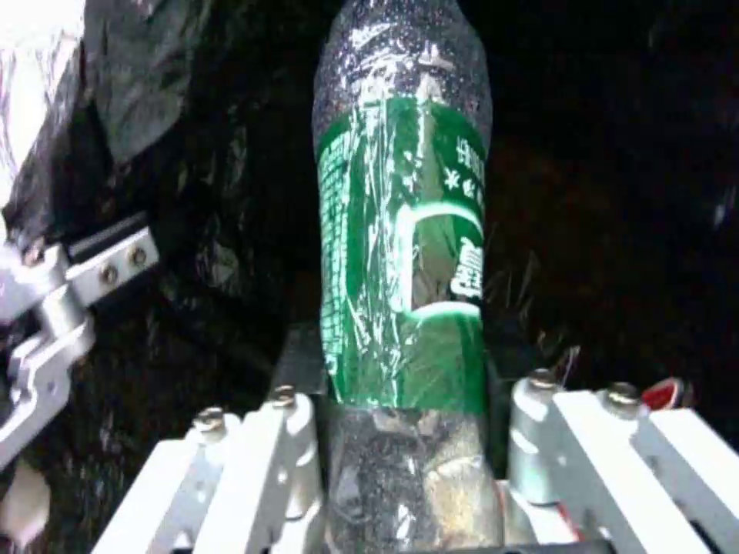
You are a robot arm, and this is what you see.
The camera sees the surface at (25, 109) at a depth of 0.371 metres.
The camera depth at the surface at (31, 58) is 0.365 metres.
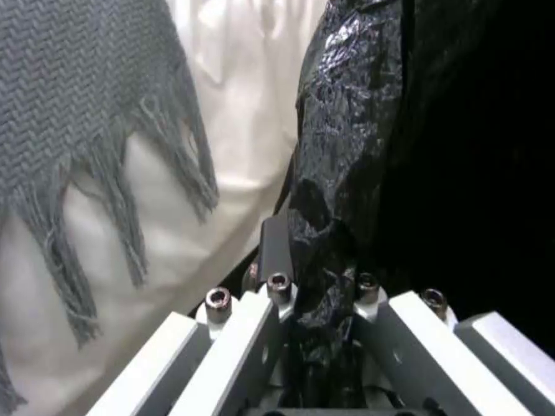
The camera sees the surface at (69, 339) at a depth of 0.228 metres.
The camera depth at the grey fringed woven throw at pixel (71, 85) is 0.239 metres.
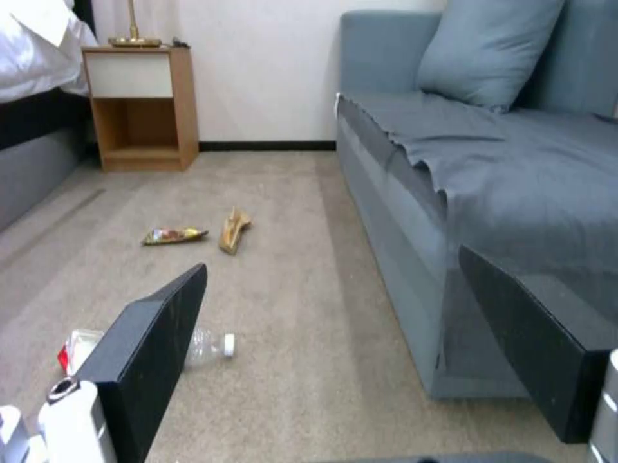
The camera sees the red-and-white wrapper at pixel (77, 348) at a depth of 0.604 metres.
The camera depth at the snack packet at pixel (174, 236) is 1.033 metres.
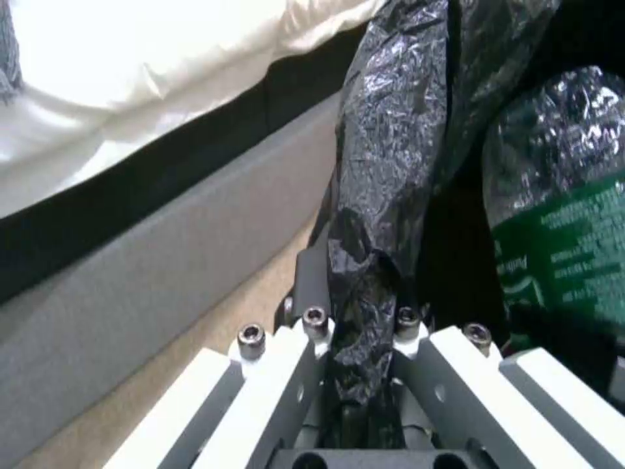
The camera sees the surface at (170, 324) at a depth of 0.519 metres.
The camera depth at the surface at (281, 170) is 0.655 metres.
